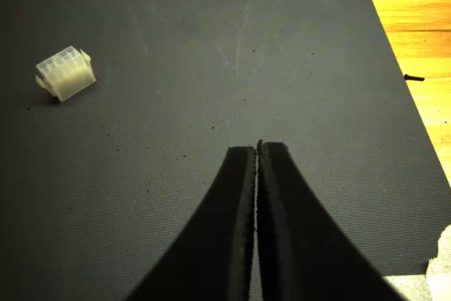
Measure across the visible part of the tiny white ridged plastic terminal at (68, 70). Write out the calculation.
Actual span ≈ 3.6 cm
Edge pixels: (42, 87), (90, 58)
Apparent span = √((90 − 42)² + (87 − 58)²) = 56 px
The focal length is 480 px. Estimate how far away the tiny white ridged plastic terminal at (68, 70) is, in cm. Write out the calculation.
Depth = focal length × actual span / apparent span = 480 × 3.6 / 56 = 30.9 cm
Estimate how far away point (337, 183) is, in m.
0.296
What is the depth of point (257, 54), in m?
0.356
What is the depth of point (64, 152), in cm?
29.3
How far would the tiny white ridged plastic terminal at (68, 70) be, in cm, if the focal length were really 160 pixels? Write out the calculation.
Depth = focal length × actual span / apparent span = 160 × 3.6 / 56 = 10.3 cm
